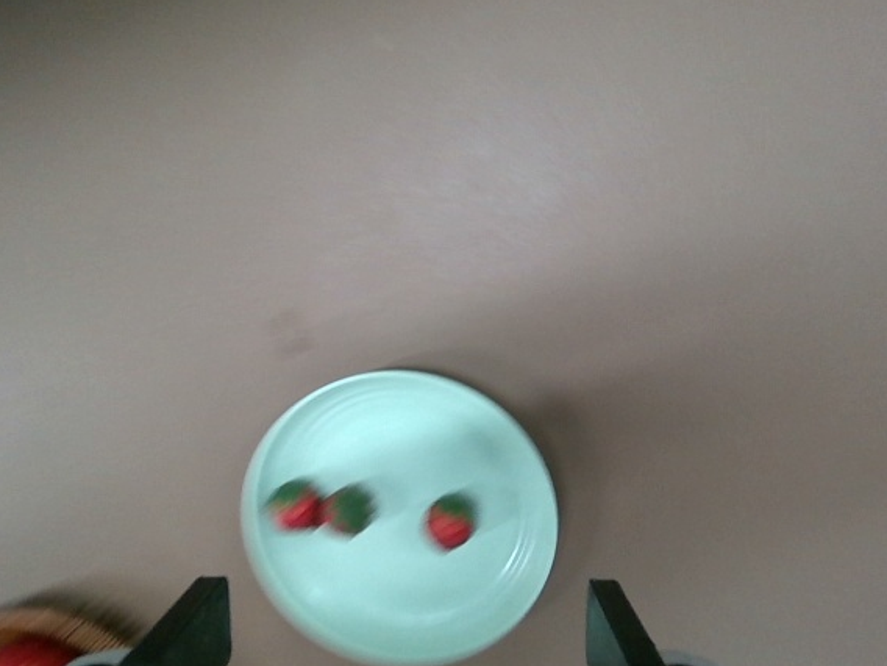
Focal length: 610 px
How wide should I open the fingers to get around the strawberry at pixel (452, 513), in mm? Leave out the unit.
35
Depth reading at the strawberry at pixel (452, 513), in mm? Leave out the unit.
380
Report the depth value at the plate. In mm, please. Leave out the unit.
407
